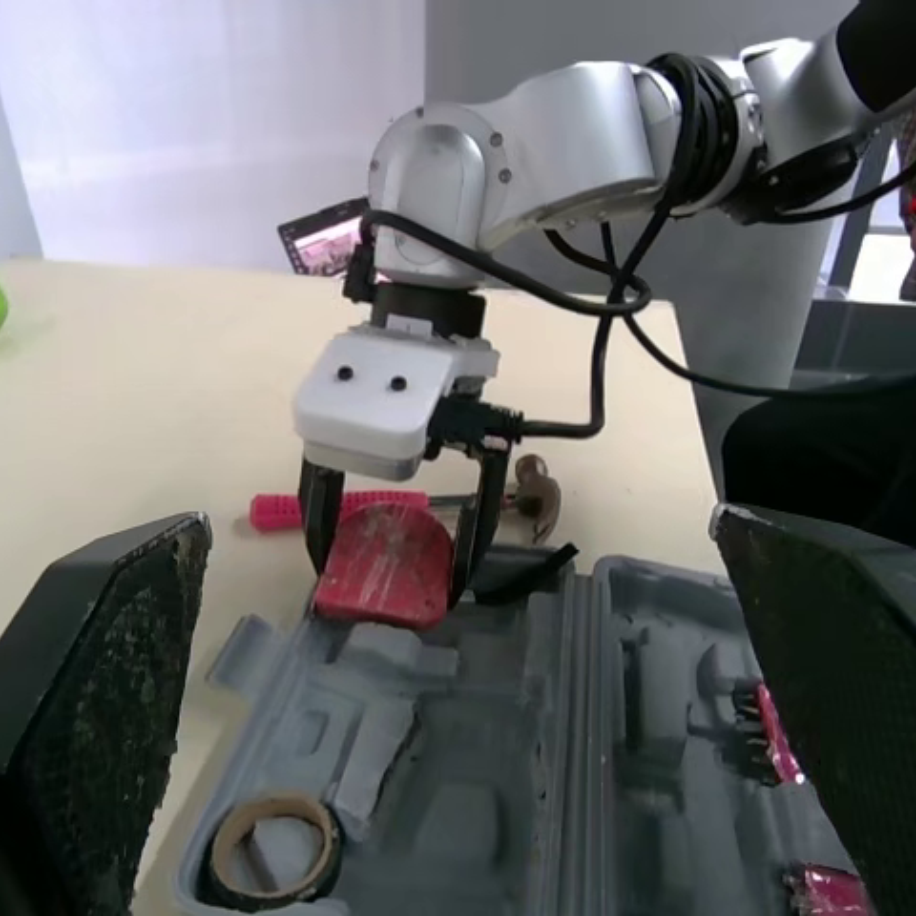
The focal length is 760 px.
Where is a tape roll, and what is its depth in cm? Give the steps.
Pixel: (298, 806)
Edges: (210, 852), (340, 852)
Apparent span = 340 - 210 = 130 px
Actual span ≈ 4.1 cm
Distance = focal length × actual span / apparent span = 760 × 4.1 / 130 = 24.0 cm
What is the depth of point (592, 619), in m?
0.322
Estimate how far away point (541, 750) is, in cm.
26.3
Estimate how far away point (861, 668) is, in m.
0.071
